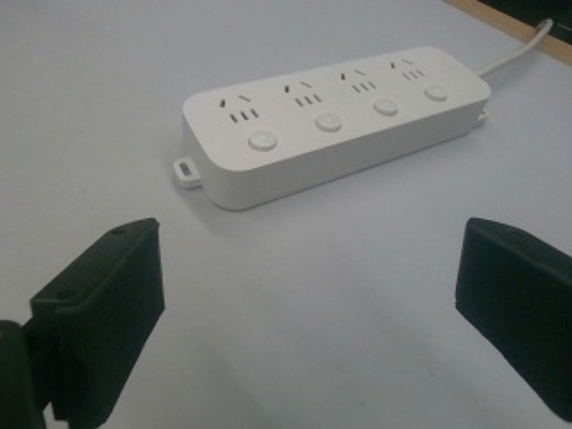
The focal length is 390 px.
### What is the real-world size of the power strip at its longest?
21 centimeters

